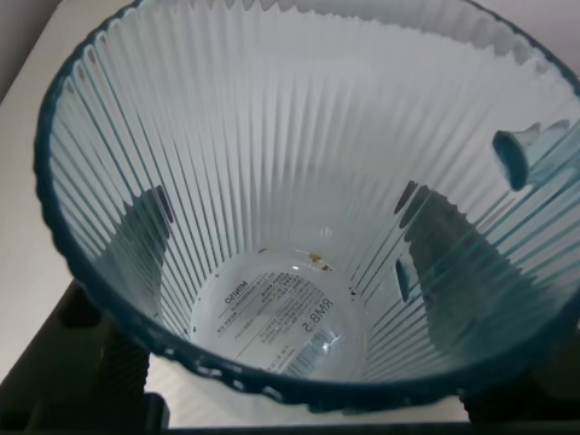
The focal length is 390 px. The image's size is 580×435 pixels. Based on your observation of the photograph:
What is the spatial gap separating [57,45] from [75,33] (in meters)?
0.015

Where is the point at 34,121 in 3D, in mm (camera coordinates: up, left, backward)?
(57, 152, -217)

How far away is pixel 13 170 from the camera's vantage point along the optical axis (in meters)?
0.202

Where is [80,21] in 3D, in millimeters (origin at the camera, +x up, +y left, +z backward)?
(136, 145, -254)

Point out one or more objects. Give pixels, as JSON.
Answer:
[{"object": "cup", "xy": [320, 206]}]

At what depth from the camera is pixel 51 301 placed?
176 mm

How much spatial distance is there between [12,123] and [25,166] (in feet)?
0.107

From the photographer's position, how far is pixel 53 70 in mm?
234

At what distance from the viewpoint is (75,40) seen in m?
0.246

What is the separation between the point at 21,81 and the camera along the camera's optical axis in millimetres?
228

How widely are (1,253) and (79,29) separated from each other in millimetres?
161

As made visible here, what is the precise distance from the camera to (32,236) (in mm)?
188

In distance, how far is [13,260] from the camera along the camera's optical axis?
0.596ft

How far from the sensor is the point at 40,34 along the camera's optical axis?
0.260 m
